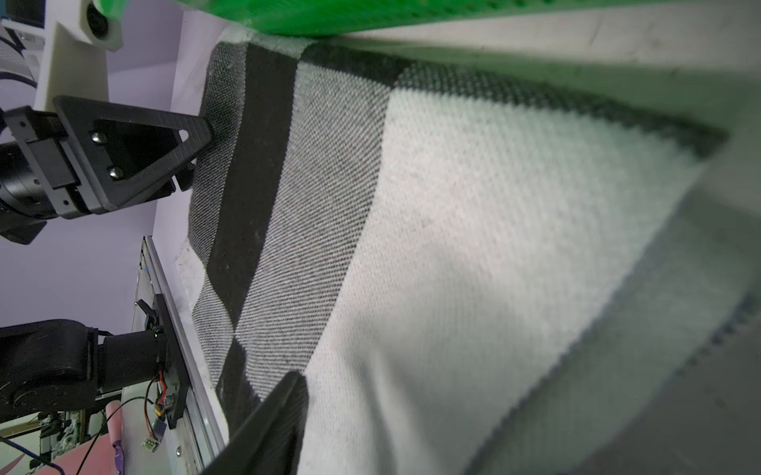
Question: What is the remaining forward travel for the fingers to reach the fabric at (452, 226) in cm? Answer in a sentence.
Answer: To be level with the fabric at (452, 226), the gripper must still advance 0.9 cm.

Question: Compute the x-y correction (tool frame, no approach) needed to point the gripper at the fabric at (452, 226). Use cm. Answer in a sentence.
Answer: The horizontal and vertical correction to target the fabric at (452, 226) is 2.2 cm right and 5.5 cm up.

